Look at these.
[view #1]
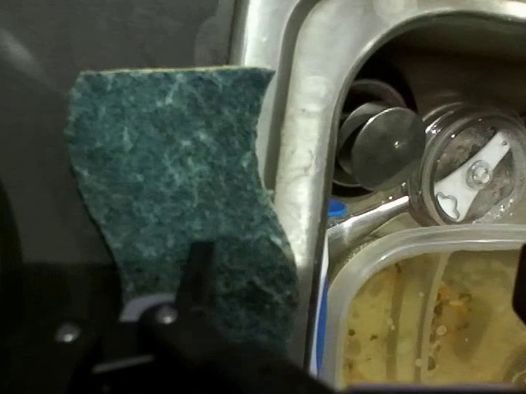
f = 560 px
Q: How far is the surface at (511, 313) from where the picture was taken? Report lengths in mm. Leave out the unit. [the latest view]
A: 391
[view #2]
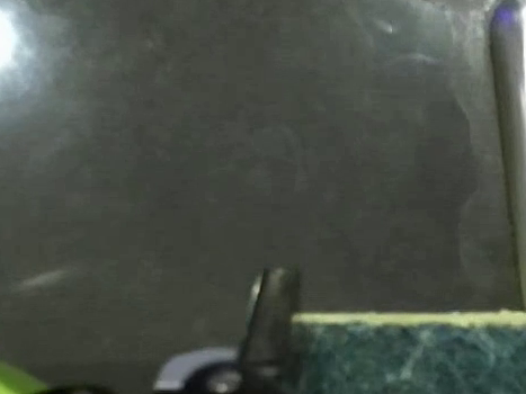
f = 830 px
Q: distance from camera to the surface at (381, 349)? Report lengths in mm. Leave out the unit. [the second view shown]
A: 166
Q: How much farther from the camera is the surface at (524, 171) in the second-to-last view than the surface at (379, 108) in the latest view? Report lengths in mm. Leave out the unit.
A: 188
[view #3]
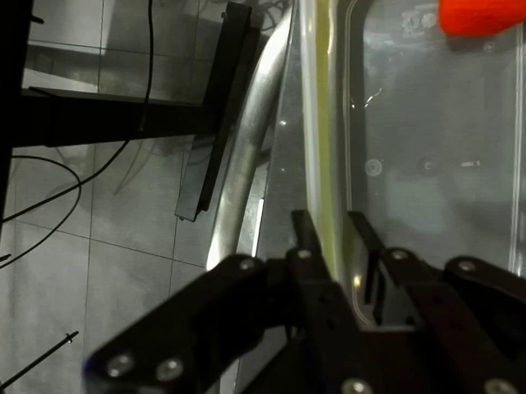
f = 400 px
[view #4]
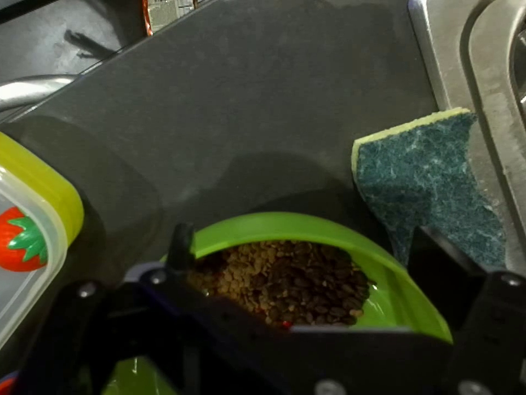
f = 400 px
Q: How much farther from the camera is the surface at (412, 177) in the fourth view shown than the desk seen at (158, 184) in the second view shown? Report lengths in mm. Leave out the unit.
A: 51
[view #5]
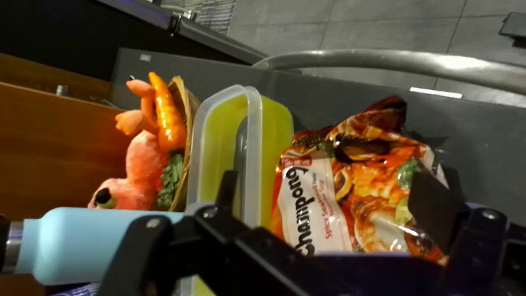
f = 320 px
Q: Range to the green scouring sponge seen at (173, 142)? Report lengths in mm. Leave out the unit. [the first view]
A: 191
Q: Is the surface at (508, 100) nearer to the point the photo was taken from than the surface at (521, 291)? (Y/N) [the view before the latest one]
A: N
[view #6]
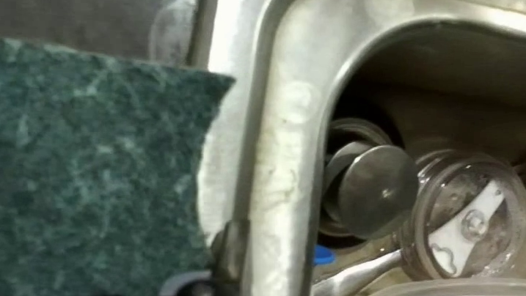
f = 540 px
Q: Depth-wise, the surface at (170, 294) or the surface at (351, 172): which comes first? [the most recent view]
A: surface at (170, 294)
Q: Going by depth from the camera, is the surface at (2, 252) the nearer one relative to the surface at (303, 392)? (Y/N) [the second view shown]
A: N
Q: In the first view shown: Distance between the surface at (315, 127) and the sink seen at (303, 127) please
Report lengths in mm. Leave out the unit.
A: 5
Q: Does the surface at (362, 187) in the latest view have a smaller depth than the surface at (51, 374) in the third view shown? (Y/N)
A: Y
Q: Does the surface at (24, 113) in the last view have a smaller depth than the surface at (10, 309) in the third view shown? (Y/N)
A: Y
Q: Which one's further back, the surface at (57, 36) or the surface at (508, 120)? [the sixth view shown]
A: surface at (508, 120)
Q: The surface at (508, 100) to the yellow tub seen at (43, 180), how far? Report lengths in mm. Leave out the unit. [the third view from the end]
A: 285
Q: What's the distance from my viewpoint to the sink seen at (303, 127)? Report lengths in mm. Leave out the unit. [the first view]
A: 218
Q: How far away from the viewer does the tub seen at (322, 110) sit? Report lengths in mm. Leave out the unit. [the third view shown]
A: 198
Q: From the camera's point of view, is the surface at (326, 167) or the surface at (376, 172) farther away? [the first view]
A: surface at (376, 172)
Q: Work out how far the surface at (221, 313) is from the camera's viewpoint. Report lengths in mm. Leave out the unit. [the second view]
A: 195
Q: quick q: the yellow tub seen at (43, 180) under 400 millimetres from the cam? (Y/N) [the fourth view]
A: Y
